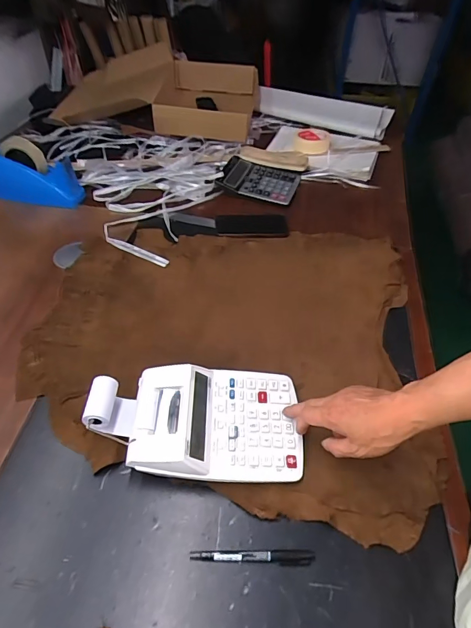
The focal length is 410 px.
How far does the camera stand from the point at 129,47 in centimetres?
158.8

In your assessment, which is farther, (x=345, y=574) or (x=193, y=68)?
(x=193, y=68)

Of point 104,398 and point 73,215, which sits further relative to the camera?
point 73,215

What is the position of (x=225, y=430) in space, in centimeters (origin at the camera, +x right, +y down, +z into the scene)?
(-1.4, 15.6, 54.3)

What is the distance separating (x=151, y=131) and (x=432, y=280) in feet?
4.436

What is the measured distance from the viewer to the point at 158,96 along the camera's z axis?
1476mm

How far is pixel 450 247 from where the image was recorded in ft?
6.255

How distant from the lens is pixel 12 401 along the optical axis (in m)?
0.606

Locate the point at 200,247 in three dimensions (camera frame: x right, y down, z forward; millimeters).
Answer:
(-73, -139, 855)

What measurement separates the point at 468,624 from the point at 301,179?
0.958 meters

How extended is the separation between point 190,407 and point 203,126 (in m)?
0.960

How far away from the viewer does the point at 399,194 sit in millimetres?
1066

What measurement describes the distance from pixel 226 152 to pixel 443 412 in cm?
98.7

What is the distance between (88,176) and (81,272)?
374 millimetres

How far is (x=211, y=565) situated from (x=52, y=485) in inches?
8.94

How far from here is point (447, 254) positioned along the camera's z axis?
6.204 ft

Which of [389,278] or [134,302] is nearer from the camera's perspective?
[134,302]

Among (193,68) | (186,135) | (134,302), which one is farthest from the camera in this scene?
(193,68)

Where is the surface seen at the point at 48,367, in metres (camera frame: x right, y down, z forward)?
(-0.292, 0.083, 0.636)

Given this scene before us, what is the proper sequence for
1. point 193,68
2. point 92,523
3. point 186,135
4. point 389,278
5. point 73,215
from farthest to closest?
point 193,68
point 186,135
point 73,215
point 389,278
point 92,523

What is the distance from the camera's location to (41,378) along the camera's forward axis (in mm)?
624

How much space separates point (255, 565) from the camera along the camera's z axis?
1.524 feet

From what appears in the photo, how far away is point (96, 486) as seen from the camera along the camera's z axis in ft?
1.724
